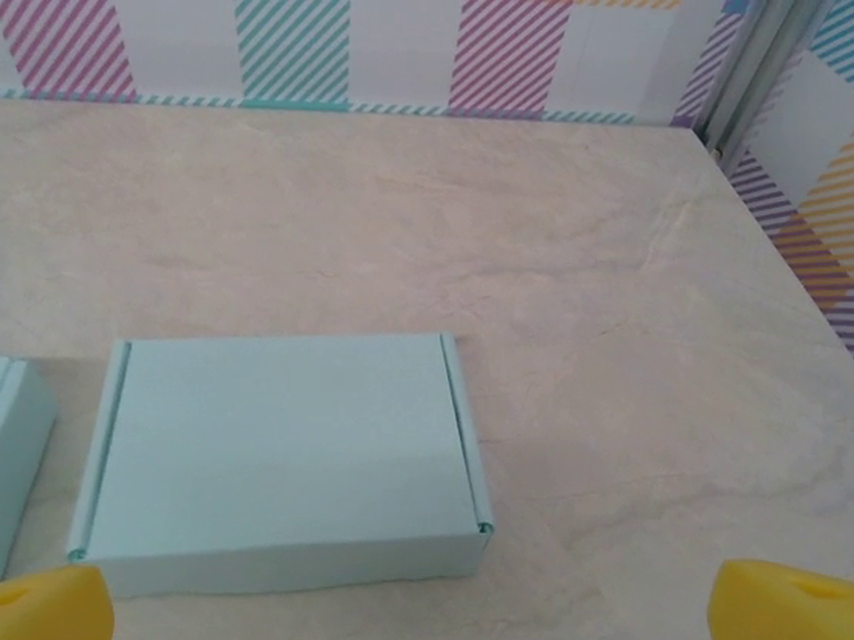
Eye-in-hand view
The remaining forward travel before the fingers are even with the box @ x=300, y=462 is 5.0in.
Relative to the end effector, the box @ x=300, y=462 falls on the left.
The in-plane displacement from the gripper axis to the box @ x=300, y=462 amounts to 1.6in left and 2.5in down.
